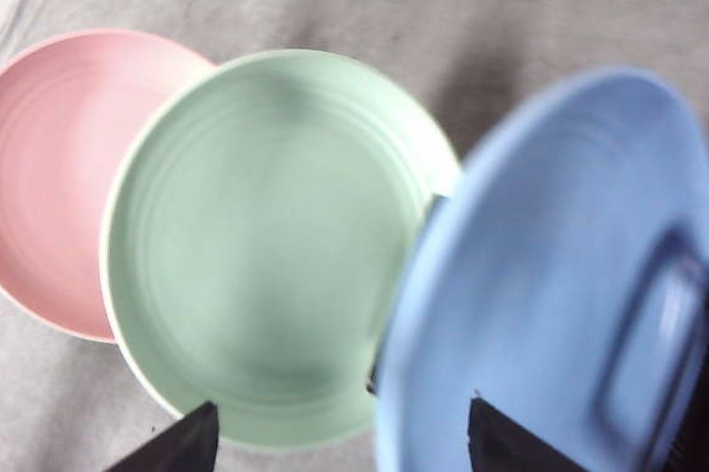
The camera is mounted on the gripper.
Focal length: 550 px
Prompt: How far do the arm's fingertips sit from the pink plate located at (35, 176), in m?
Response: 0.328 m

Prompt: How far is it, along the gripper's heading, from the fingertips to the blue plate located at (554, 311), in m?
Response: 0.098 m

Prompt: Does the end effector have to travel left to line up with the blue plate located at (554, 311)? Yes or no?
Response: no

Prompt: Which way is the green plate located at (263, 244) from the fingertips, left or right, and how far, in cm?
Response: left: 4.1 cm

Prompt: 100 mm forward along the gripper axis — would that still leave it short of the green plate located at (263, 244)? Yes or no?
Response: yes

